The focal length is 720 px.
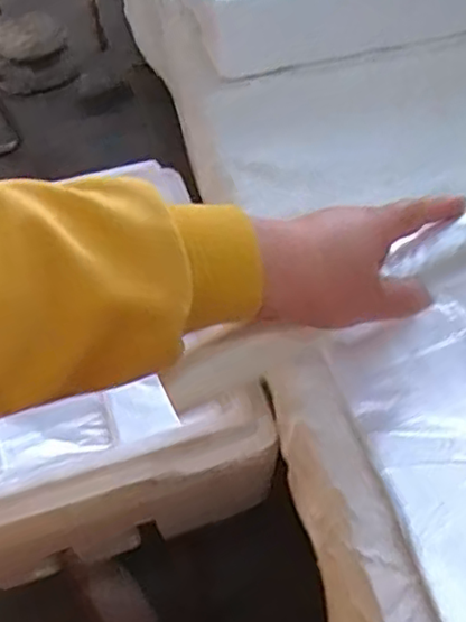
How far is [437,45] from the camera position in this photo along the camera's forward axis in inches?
26.59

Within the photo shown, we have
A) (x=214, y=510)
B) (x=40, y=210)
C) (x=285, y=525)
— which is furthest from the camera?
(x=285, y=525)

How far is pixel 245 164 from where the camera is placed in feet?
1.988

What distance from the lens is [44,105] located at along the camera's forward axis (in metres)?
1.693

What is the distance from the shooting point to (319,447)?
449 mm

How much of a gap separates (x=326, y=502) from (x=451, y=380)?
0.109 metres

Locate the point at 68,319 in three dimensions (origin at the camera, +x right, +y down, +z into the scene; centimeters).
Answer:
(-7.3, 0.4, 32.8)

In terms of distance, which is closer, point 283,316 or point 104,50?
point 283,316

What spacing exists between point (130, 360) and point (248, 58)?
39.6cm

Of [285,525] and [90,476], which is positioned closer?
[90,476]

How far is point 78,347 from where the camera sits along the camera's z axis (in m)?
0.337

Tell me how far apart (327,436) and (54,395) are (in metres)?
0.170

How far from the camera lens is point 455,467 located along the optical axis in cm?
41.1

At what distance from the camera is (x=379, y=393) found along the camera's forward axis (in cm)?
44.9

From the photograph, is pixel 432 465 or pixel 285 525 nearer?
pixel 432 465

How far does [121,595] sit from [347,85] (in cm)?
64.9

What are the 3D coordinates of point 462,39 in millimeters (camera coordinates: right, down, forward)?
(222, -263, 683)

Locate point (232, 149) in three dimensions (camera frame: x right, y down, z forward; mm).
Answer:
(0, -138, 616)

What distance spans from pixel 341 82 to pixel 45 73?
116.1 centimetres

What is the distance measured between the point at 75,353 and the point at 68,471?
0.666ft

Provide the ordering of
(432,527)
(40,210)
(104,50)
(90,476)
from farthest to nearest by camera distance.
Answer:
1. (104,50)
2. (90,476)
3. (432,527)
4. (40,210)

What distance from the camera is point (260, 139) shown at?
2.008ft

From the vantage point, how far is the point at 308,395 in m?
0.466
